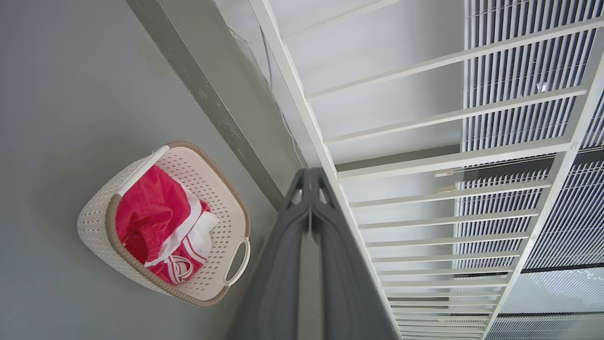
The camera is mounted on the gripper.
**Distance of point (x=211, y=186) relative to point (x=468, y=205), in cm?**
107.6

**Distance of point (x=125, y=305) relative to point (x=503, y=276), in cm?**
172.4

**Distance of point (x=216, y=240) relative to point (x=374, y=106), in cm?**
82.4

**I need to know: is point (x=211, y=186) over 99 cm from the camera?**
No.

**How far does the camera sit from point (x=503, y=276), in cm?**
123.6

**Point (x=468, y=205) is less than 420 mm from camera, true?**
No.

